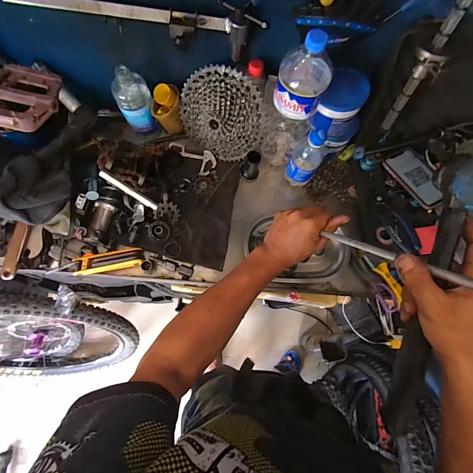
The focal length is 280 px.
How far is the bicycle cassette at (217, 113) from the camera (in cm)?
60.0
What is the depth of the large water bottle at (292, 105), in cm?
54.9
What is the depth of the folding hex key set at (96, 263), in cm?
56.9
